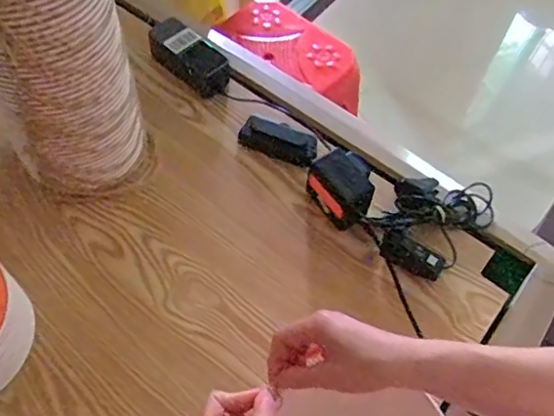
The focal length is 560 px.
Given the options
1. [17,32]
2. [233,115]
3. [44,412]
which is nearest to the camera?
[17,32]

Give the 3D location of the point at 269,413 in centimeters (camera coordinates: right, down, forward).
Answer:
(-0.6, 16.4, 44.3)

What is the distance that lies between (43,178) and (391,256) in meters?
0.462

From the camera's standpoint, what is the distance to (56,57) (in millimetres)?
542

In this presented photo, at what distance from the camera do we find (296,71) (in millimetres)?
1154

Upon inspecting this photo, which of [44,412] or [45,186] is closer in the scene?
[44,412]

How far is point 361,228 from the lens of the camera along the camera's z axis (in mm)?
705

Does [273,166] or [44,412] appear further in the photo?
[273,166]

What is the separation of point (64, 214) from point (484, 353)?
1.730 ft

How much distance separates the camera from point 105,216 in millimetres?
719

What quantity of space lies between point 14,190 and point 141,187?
0.528 ft

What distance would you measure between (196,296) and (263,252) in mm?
101

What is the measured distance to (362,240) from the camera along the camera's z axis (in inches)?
27.73

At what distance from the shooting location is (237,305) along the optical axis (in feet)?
2.194

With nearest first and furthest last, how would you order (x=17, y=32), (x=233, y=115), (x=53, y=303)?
(x=17, y=32) → (x=53, y=303) → (x=233, y=115)

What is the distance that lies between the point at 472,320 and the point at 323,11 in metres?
2.206

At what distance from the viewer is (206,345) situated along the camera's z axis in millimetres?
637

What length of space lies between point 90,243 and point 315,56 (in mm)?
659

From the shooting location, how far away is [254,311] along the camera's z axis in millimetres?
665

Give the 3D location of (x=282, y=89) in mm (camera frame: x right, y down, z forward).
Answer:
(8, -183, 862)

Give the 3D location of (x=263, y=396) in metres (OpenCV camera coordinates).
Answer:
(-0.011, 0.154, 0.454)

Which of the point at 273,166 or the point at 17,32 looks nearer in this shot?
the point at 17,32

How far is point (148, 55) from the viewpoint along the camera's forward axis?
852 mm
